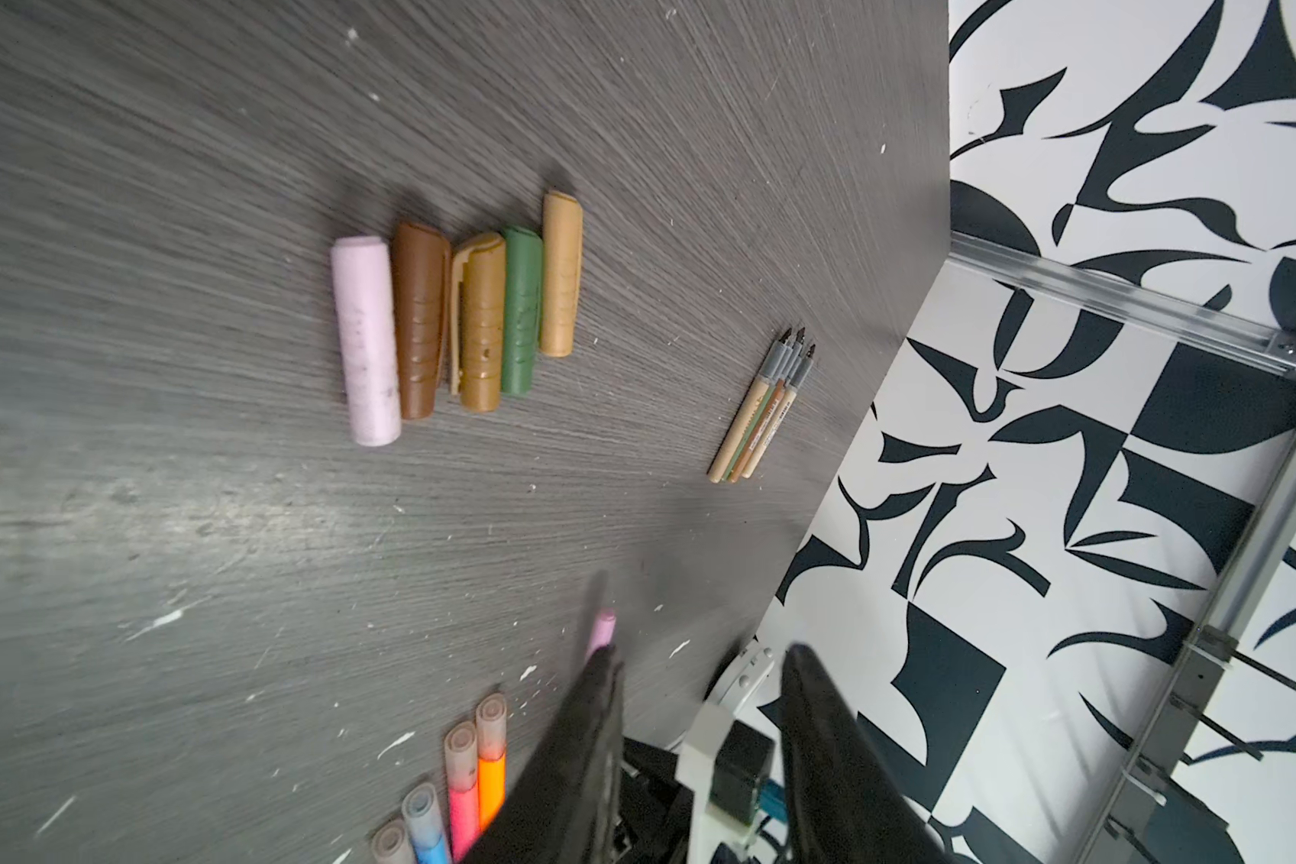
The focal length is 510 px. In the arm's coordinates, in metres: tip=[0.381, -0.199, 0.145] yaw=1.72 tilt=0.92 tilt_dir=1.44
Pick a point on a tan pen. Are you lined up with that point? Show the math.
Tan pen: at (479, 260)
Where the gripper would land, going straight down: (379, 404)
Gap right in the image ≈ 0.043 m
Gap up in the image ≈ 0.025 m
Image right, in the arm's axes = (cos(yaw), sin(yaw)) = (cos(1.72), sin(1.72)) = (-0.149, 0.989)
Image up, in the arm's axes = (-sin(yaw), cos(yaw)) = (-0.989, -0.149)
Move = gap right × image right + gap up × image up = 0.043 × (-0.149, 0.989) + 0.025 × (-0.989, -0.149) = (-0.031, 0.039) m
Target = tip + move = (0.381, -0.199) + (-0.031, 0.039) = (0.350, -0.160) m
Length of the move = √((-0.031)² + 0.039²) = 0.050 m
Lined up (within 0.02 m)? 0.050 ≥ 0.02, so no
